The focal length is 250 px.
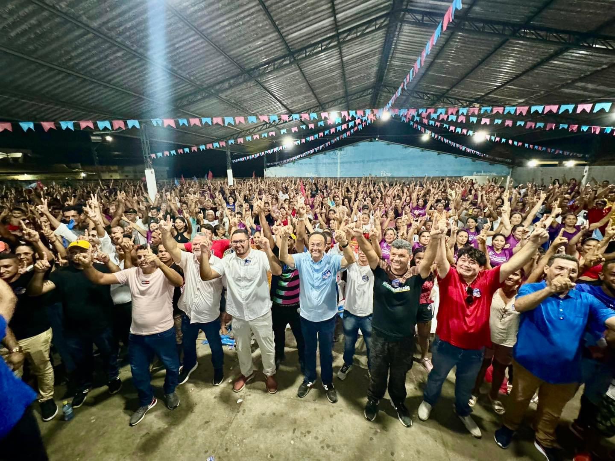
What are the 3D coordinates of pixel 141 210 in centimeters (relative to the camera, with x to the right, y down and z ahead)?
(-405, -50, 617)

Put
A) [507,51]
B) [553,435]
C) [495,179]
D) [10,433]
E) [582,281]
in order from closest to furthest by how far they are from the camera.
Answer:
[10,433], [553,435], [582,281], [507,51], [495,179]

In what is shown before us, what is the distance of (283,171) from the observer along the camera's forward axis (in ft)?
74.8

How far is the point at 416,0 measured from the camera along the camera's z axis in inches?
265

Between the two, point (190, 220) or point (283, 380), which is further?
point (190, 220)

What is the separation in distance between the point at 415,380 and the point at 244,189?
9.52 meters

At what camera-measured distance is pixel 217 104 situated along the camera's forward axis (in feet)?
33.2

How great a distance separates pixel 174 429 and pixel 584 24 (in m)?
11.0

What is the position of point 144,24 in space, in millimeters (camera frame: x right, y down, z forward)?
(-3269, -4133, 5059)

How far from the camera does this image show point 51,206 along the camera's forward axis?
235 inches

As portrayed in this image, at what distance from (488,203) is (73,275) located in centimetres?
856

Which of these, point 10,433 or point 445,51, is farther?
point 445,51

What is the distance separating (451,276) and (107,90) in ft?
32.3

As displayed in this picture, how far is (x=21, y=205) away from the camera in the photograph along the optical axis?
545cm

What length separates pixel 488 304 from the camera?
2.31 meters

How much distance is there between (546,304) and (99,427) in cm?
440

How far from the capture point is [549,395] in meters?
2.18

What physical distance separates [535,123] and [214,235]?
39.7ft

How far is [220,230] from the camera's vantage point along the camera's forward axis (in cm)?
444

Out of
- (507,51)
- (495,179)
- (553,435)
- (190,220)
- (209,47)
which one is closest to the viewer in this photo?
(553,435)

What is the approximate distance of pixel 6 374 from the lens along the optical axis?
1.47 meters

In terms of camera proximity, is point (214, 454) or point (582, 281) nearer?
point (214, 454)

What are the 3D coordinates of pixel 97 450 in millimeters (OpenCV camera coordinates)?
(-1995, 2088, 2402)
